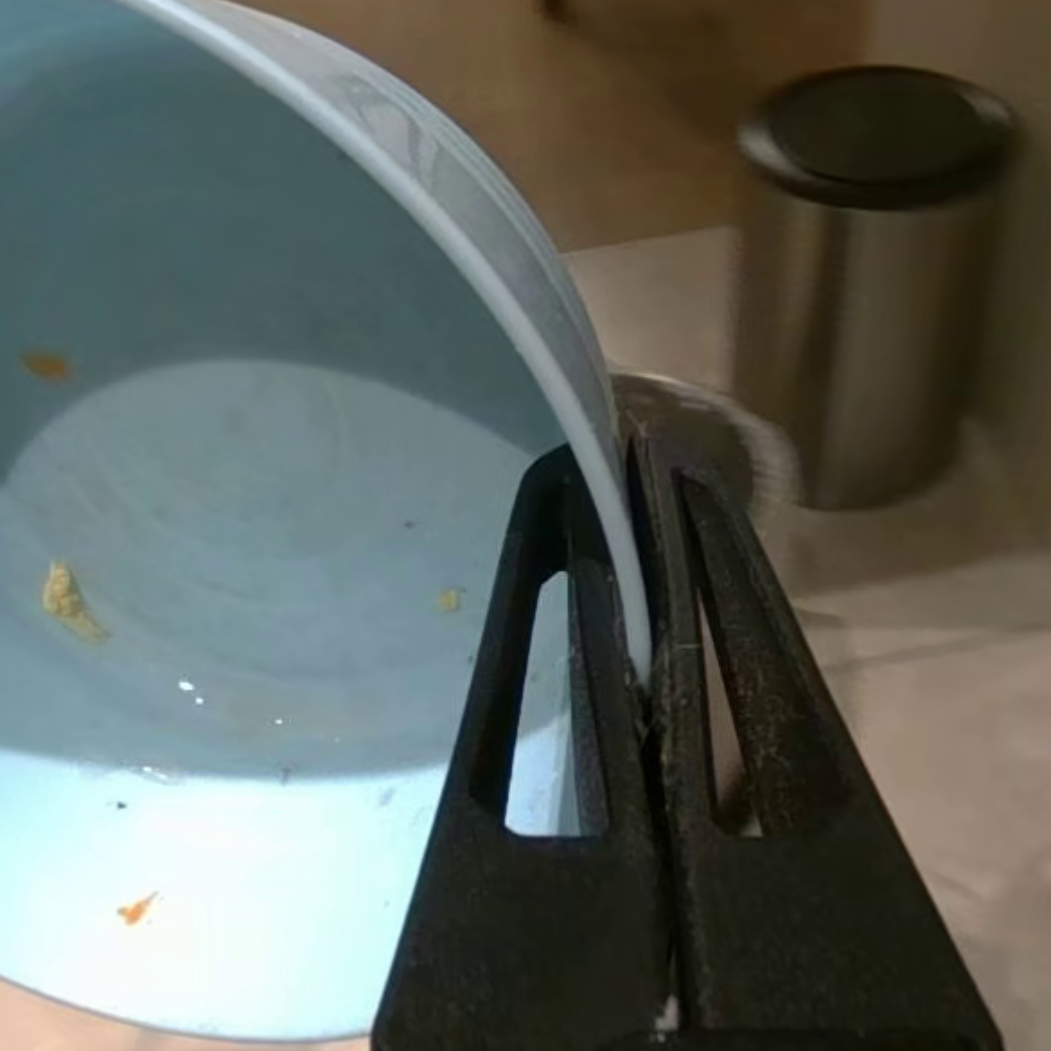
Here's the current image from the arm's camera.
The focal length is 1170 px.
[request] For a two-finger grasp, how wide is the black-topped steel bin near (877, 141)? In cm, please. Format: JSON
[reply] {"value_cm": 18.0}
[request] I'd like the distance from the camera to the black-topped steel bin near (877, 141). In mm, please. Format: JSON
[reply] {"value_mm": 861}
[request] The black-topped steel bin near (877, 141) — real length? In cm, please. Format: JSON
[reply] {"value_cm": 35.8}
